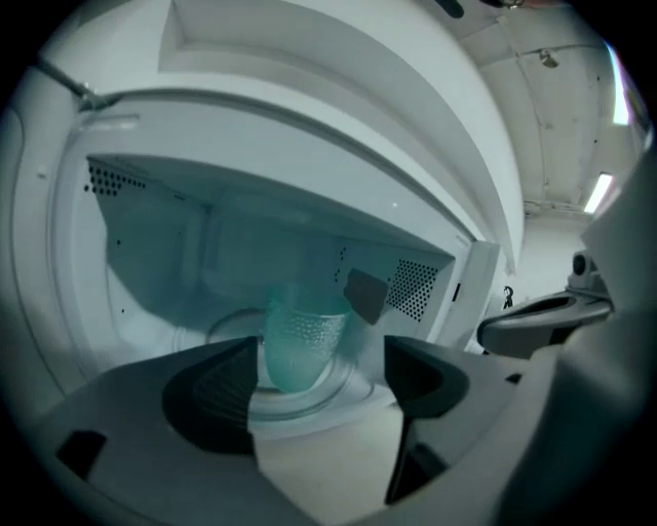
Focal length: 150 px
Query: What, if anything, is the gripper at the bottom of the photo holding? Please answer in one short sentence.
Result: The gripper does not appear to be holding anything, as its jaws are open around a translucent teal cup.
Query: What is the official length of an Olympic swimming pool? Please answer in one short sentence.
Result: An Olympic swimming pool is 50 metres long.
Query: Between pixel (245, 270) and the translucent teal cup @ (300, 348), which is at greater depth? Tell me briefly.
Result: It would be pixel (245, 270).
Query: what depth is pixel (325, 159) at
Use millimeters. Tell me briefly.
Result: That's 63 mm.
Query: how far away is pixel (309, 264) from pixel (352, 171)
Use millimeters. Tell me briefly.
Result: My estimate is 294 mm.
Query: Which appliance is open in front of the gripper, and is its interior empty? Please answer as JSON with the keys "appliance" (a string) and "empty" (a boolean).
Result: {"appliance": "microwave", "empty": false}
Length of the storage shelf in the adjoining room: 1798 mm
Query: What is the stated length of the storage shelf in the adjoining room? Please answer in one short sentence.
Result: The storage shelf is 1798 mm long.
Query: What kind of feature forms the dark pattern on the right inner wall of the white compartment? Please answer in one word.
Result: Holes
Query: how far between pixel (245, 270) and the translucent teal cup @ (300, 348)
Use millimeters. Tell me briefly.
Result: Just about 244 mm.
